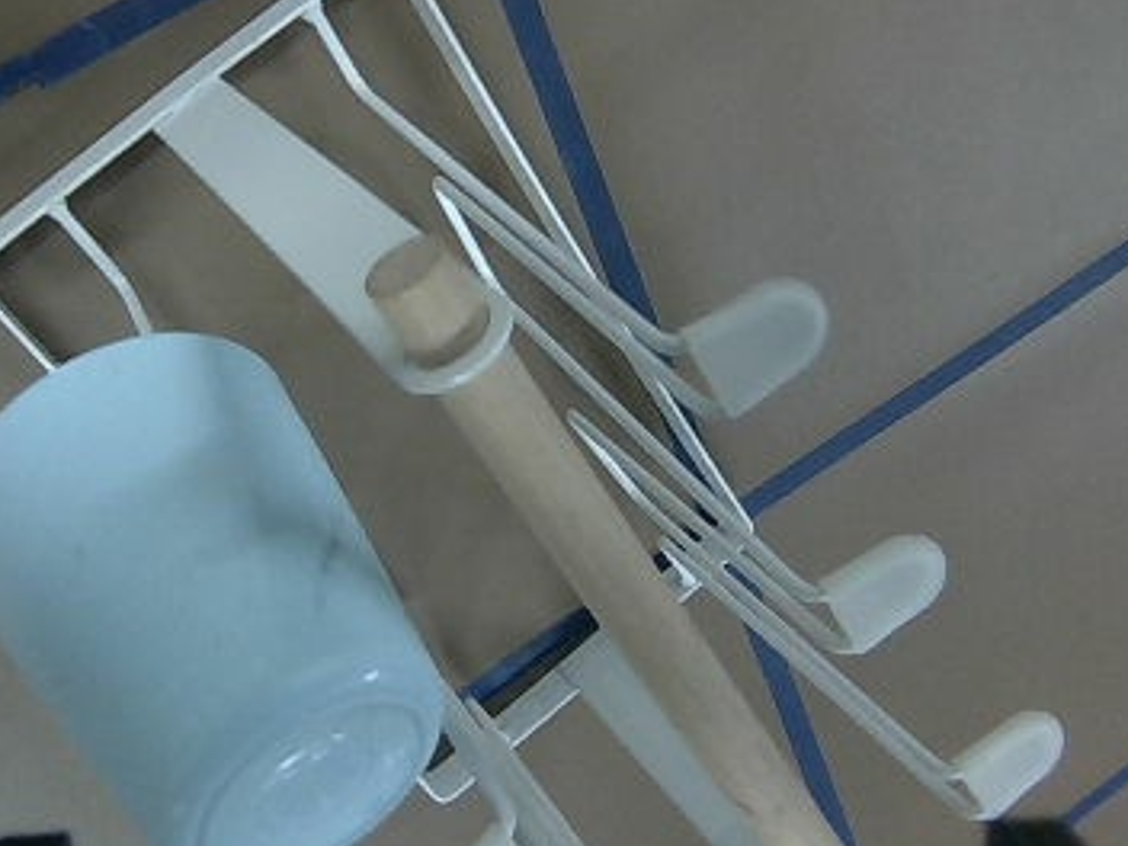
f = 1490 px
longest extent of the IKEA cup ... 9.0 cm
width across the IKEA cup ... 5.7 cm
